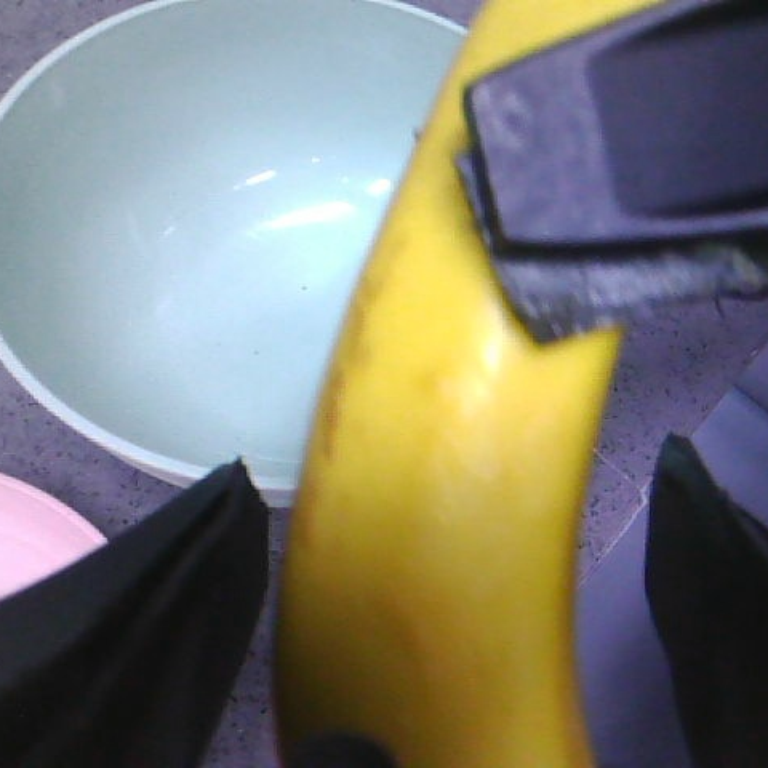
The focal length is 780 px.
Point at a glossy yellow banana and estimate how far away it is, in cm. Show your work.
Position in the image: (429, 583)
Opposite edges: (330, 371), (605, 389)
Span in the image = √((605 − 330)² + (389 − 371)²) = 276 px
Physical span ≈ 3.6 cm
Depth = focal length × physical span / span in the image = 780 × 3.6 / 276 = 10.2 cm
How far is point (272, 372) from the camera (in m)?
0.31
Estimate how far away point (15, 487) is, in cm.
25.4
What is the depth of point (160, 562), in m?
0.09
